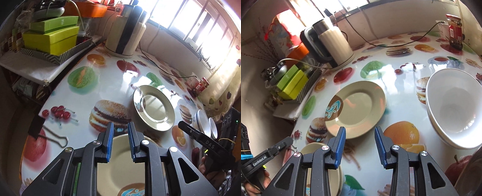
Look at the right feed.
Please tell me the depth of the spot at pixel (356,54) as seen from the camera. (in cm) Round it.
That's 43 cm.
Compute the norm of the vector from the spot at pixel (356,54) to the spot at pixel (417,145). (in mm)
Just about 435 mm.
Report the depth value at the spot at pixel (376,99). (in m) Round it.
Close to 0.20 m.
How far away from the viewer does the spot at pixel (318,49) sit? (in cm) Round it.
I'd say 32 cm.
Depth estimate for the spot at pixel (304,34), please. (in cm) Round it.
Around 23 cm.
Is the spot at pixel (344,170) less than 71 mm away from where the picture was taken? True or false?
false
